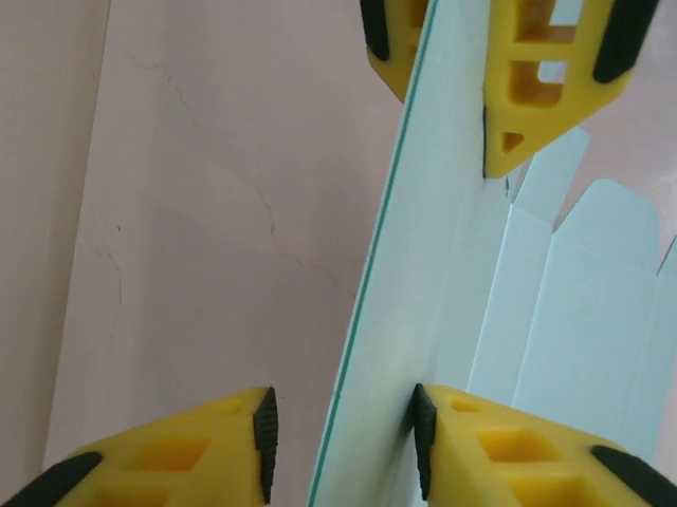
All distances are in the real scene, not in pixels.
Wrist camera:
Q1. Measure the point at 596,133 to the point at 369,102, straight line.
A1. Around 18.8 cm.

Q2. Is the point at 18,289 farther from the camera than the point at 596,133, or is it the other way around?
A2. the point at 18,289

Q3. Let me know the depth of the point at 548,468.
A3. I'd say 5.9 cm.

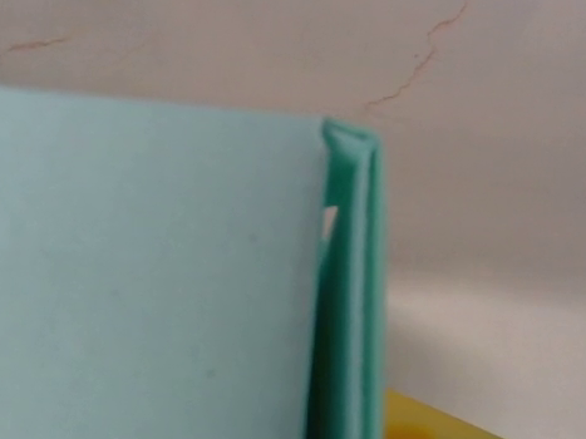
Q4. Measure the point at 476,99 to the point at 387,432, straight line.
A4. Around 13.9 cm.

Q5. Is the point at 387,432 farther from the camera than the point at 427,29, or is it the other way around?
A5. the point at 427,29

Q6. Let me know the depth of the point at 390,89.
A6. I'd say 18.1 cm.

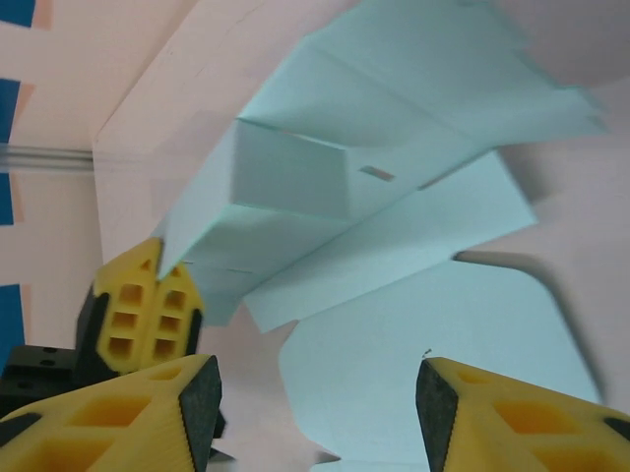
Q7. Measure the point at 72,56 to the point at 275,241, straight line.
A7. Around 40.9 cm.

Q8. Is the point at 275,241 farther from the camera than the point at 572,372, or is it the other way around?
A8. the point at 275,241

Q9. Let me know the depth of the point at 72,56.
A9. I'd say 46.4 cm.

